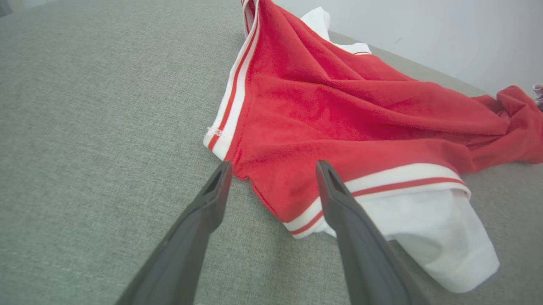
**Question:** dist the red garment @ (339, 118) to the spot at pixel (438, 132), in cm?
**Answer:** 8.4 centimeters.

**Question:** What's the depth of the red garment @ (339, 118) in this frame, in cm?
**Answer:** 18.0 centimeters.

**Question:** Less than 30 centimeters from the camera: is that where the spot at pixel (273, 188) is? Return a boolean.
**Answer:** True

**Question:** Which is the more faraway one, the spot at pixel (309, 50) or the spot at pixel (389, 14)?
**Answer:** The spot at pixel (389, 14).

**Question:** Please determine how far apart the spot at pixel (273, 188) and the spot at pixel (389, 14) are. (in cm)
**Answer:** 61.3 centimeters.

